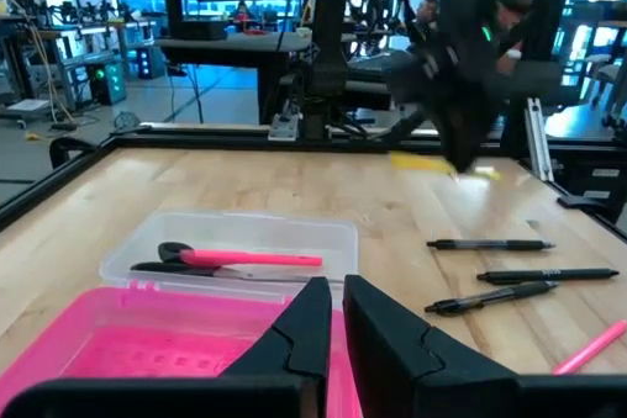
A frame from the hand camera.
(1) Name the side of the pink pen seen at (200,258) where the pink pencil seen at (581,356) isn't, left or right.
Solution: left
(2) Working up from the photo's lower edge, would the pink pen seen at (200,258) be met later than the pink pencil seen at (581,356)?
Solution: yes
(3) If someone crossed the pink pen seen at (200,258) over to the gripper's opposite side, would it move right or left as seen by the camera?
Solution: right
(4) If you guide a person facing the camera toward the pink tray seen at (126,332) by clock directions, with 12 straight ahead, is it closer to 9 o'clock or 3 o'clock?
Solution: 3 o'clock
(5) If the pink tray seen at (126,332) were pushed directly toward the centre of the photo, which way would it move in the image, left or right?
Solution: right
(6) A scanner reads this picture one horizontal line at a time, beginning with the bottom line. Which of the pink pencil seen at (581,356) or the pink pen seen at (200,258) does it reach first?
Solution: the pink pencil
